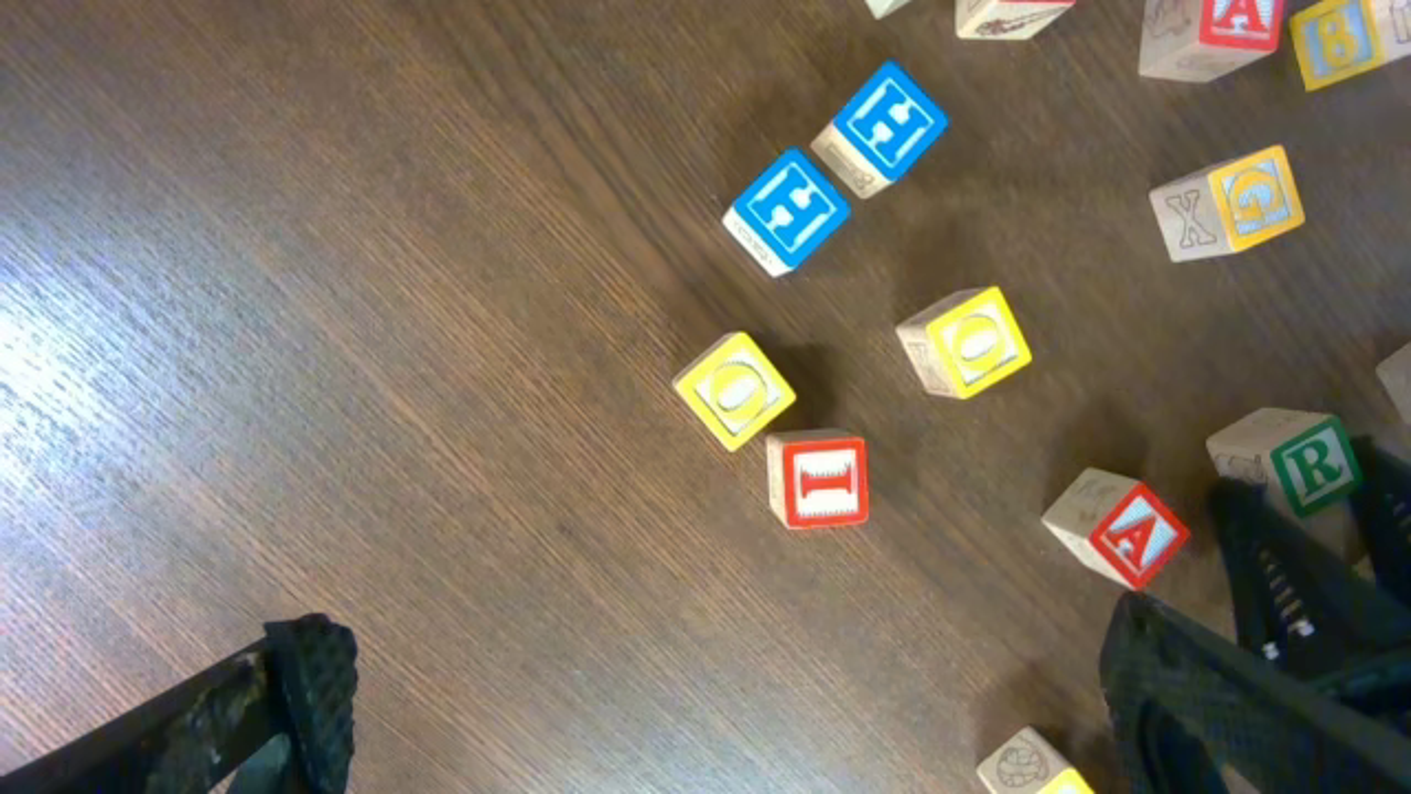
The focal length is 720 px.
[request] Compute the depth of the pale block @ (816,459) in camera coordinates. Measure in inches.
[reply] The depth is 9.8 inches.
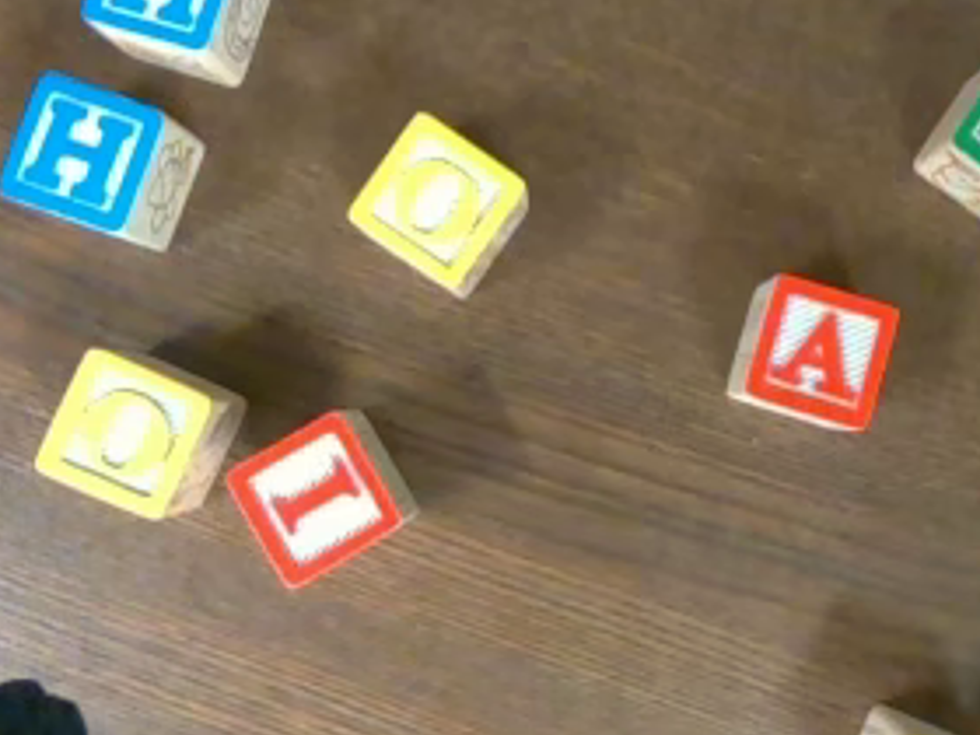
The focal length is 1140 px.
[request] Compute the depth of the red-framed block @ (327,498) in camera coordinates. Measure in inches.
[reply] The depth is 10.1 inches.
